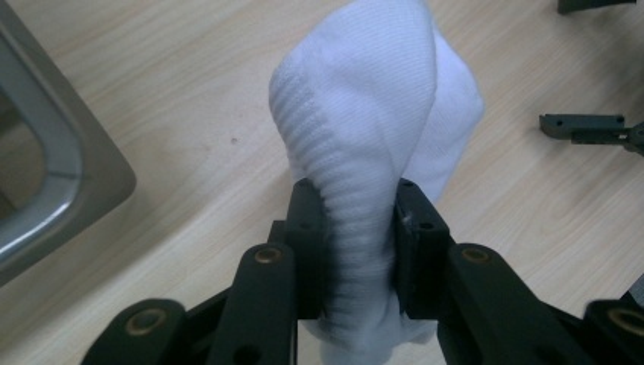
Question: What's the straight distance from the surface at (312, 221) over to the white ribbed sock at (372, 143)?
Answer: approx. 26 millimetres

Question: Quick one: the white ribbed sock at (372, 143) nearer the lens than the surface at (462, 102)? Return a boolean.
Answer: true

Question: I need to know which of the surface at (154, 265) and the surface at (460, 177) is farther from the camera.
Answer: the surface at (460, 177)

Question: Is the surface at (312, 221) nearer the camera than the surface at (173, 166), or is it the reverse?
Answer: the surface at (312, 221)

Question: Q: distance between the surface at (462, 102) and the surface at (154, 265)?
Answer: approx. 164 millimetres

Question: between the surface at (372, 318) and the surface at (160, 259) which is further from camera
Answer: the surface at (160, 259)

